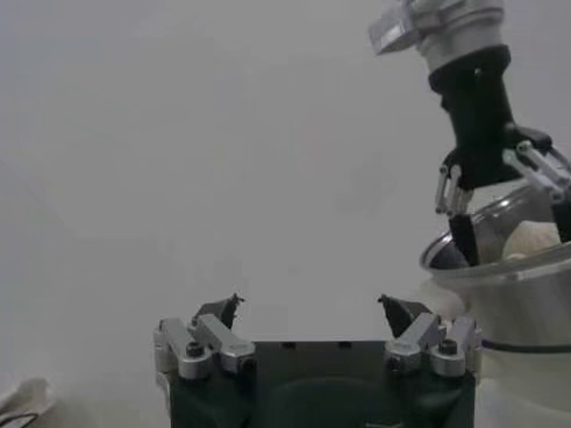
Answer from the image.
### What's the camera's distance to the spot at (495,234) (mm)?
about 451 mm

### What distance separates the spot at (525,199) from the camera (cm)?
about 45.9 cm

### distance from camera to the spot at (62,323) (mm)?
about 627 mm

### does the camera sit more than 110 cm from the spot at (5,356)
no

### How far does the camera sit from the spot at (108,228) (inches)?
about 24.0 in

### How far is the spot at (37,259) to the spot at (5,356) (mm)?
about 177 mm

